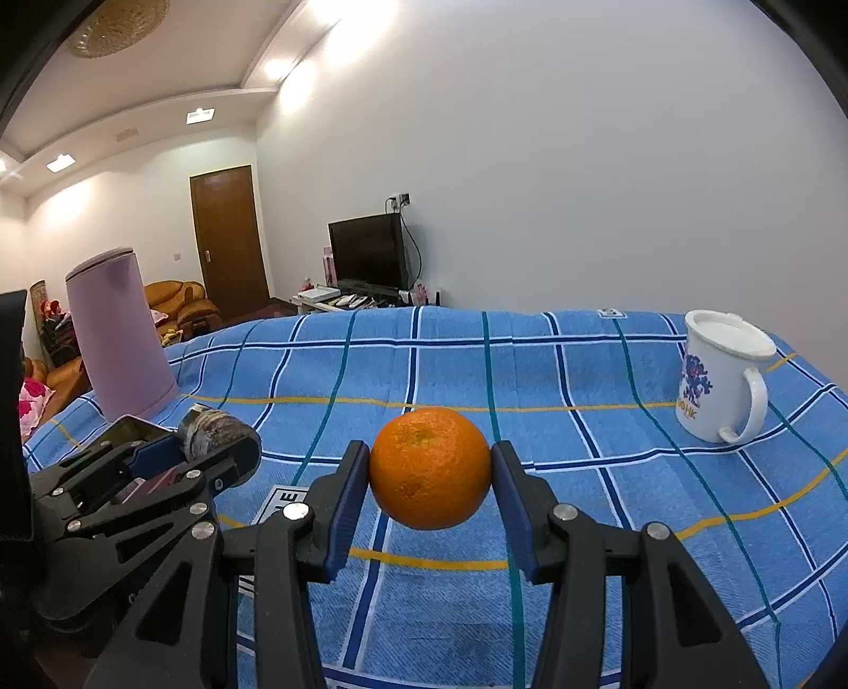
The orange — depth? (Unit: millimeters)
102 millimetres

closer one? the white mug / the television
the white mug

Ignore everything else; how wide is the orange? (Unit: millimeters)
42 millimetres

